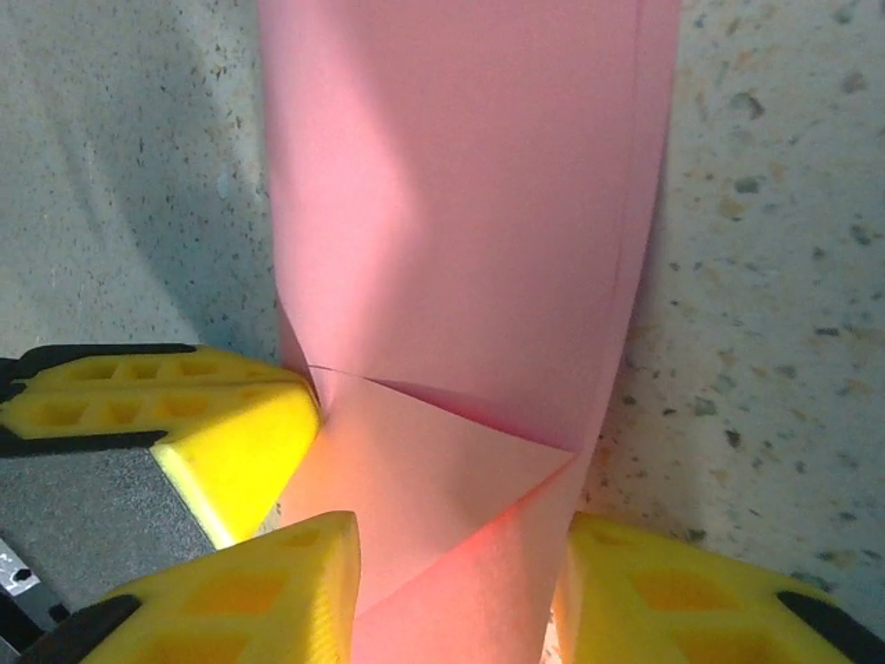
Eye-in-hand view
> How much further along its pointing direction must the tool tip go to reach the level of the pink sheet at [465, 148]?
Roughly 4.0 cm ahead of the tips.
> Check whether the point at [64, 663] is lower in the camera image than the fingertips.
Yes.
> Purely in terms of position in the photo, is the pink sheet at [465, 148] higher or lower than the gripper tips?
The pink sheet at [465, 148] is higher in the photo.
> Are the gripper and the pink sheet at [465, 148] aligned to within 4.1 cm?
No.
